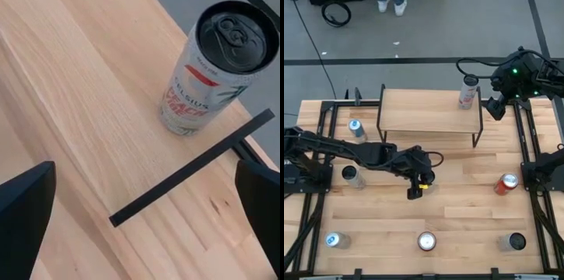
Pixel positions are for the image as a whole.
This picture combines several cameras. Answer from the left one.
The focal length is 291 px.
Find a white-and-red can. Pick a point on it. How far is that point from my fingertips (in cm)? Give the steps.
Where the fingertips would meet: pixel (149, 171), depth ≈ 10.9 cm
White-and-red can: pixel (218, 67), depth ≈ 17.9 cm
Ahead = object depth − fingertip depth = 17.9 − 10.9 = 7.0 cm
Right of the fingertips ≈ 4.9 cm
Down from the fingertips ≈ -5.2 cm
Total distance = √(ahead² + right² + down²) = √(7.0² + 4.9² + (-5.2)²) = 10.0 cm
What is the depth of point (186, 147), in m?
0.321
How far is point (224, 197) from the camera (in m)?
0.452
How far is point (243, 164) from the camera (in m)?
0.104
